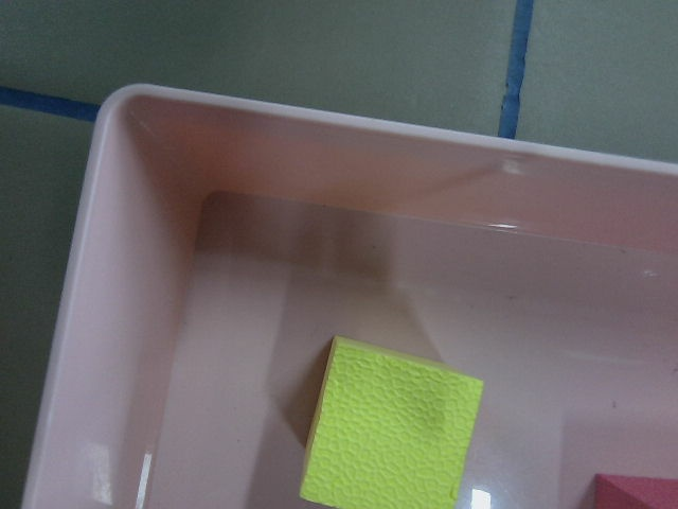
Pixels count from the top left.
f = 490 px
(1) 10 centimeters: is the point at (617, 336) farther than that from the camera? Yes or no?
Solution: yes
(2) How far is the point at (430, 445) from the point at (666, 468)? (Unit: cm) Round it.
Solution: Somewhere around 15 centimeters.
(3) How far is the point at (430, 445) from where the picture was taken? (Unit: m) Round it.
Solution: 0.20 meters.
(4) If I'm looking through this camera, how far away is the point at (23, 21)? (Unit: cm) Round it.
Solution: It's roughly 28 centimeters from the lens.
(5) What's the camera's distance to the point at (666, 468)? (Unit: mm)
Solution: Looks like 258 millimeters.
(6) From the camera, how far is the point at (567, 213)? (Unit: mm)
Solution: Around 230 millimeters.
